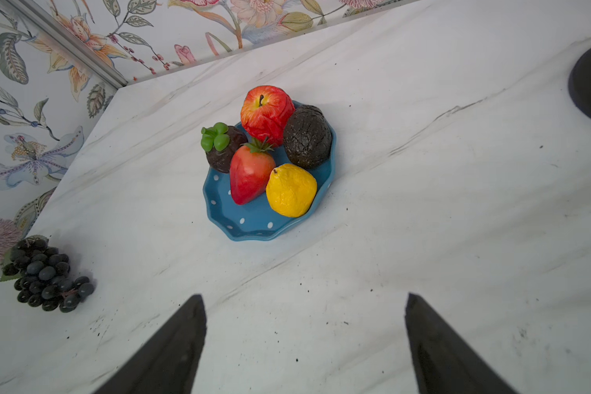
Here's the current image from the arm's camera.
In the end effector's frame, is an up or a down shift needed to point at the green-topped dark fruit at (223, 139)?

down

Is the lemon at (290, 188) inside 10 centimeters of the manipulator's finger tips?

no

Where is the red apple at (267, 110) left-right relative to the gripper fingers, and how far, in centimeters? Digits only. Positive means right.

-4.8

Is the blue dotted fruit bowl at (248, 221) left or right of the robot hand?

left

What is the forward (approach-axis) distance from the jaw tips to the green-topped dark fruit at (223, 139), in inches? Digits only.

10.2

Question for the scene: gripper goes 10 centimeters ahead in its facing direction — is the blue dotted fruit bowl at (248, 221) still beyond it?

yes

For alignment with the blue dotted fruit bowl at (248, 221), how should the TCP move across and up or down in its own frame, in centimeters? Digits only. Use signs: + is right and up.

-7.3, -12.2

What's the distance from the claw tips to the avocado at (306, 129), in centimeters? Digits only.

21.9

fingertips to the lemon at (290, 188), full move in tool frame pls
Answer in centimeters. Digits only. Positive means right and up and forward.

-1.6, -5.8, 17.7

